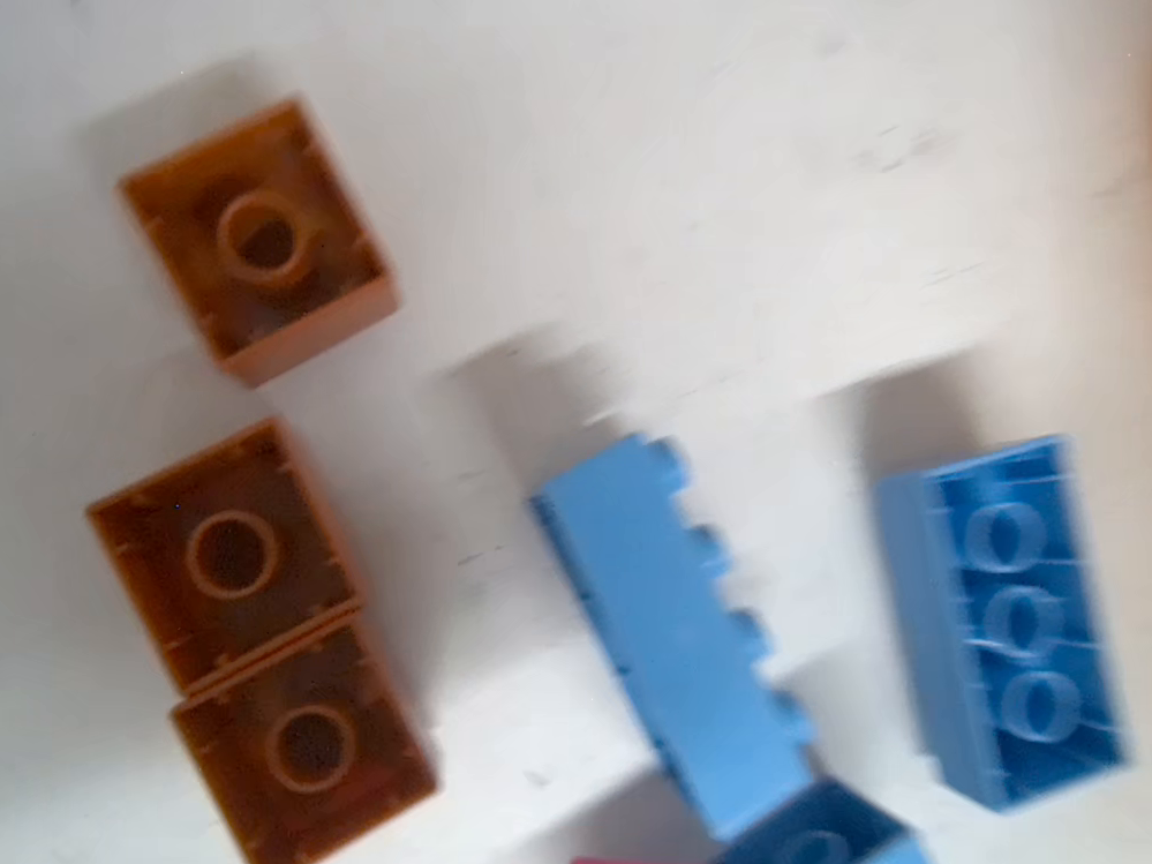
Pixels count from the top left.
- What would a ruler say the blue brick near (978,520) is, lengthwise in cm? Digits only.
= 6
- Straight-line distance, the brown-orange studded plastic brick near (263,241) to the blue brick near (978,520) in cm? Digits only.
= 14
- What distance is the blue brick near (978,520) from the camera at in cm? Digits only.
= 15
